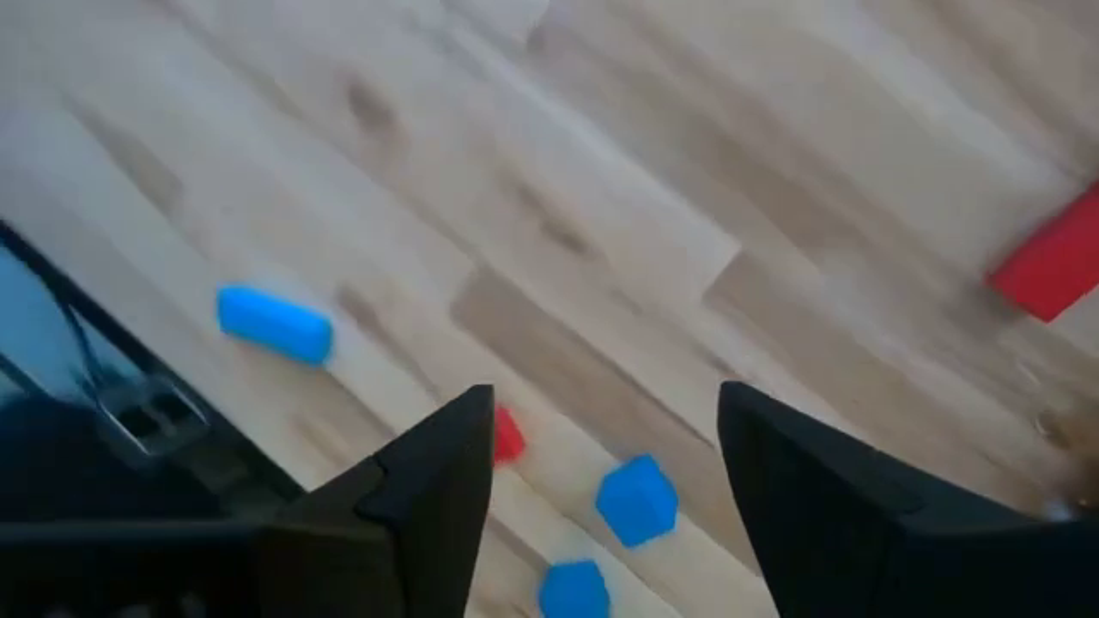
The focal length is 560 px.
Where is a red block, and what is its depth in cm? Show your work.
Position in the image: (509, 436)
Opposite edges: (508, 461), (510, 415)
Apparent size = sqrt((510 - 508)^2 + (461 - 415)^2) = 46 px
True size ≈ 2.6 cm
Distance = focal length * true size / apparent size = 560 * 2.6 / 46 = 31.7 cm
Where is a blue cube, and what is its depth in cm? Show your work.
Position in the image: (636, 500)
Opposite edges: (616, 469), (660, 534)
Apparent size = sqrt((660 - 616)^2 + (534 - 469)^2) = 78 px
True size ≈ 3.9 cm
Distance = focal length * true size / apparent size = 560 * 3.9 / 78 = 28.0 cm
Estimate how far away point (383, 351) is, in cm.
34.4
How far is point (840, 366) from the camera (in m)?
0.27
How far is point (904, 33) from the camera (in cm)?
22.7
